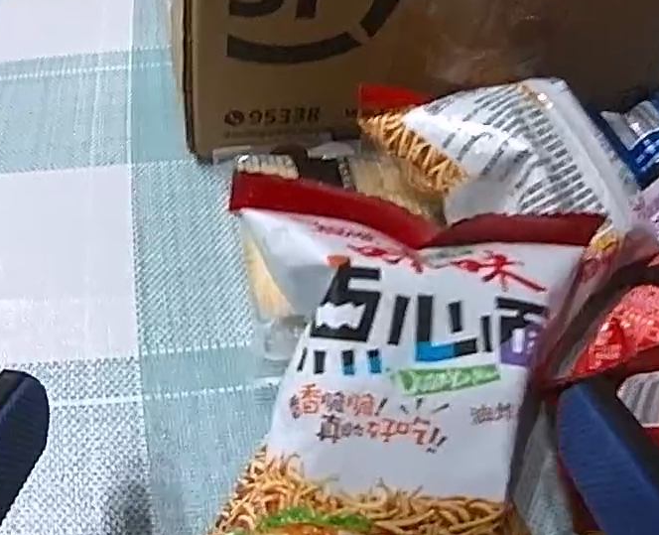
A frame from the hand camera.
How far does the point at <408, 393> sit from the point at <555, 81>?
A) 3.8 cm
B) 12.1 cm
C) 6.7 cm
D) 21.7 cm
B
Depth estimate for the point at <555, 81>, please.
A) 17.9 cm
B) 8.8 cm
A
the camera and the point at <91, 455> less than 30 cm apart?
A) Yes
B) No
A
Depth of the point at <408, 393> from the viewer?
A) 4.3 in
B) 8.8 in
A
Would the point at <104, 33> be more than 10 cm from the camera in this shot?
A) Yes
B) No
A
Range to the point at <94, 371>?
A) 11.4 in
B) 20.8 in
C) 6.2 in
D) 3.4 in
C
